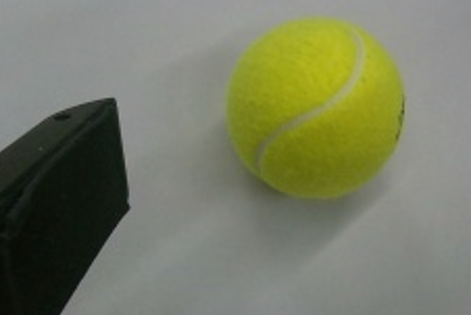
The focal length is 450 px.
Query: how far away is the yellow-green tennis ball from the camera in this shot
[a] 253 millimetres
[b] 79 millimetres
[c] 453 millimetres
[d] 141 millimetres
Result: d
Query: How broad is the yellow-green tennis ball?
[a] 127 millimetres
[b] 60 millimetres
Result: b
